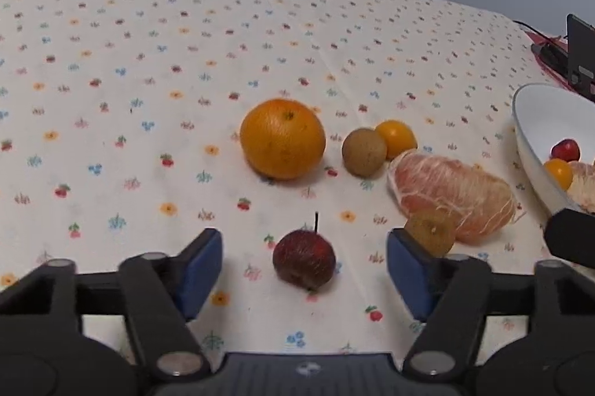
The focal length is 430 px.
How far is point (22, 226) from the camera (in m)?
0.157
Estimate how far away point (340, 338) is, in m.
0.163
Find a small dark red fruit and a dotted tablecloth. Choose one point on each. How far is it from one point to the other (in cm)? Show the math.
Small dark red fruit: pixel (304, 258), depth ≈ 16.7 cm
Dotted tablecloth: pixel (80, 72), depth ≈ 24.8 cm
Gap across the image ≈ 17.0 cm
Depth gap = 24.8 − 16.7 = 8.1 cm
Total distance = √(gap across the image² + depth gap²) = √(17.0² + 8.1²) = 18.8 cm
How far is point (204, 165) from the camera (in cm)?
21.9
